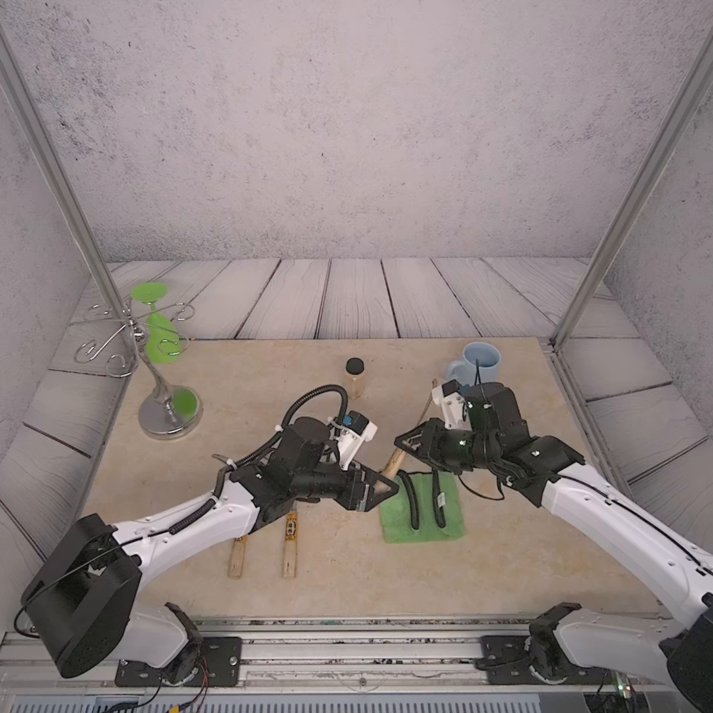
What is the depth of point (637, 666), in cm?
52.0
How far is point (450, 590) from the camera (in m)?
0.827
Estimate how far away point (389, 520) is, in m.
0.887
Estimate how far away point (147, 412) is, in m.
1.078
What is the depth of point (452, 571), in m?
0.848
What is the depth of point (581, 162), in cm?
90.9
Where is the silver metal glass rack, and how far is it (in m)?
(167, 411), 1.070 m
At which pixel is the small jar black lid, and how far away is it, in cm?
(355, 365), 105.5 cm
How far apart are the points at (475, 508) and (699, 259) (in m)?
0.616
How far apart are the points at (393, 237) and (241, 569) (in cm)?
77.8
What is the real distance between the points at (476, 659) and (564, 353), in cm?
86.3
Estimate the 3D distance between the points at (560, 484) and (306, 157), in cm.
75.0
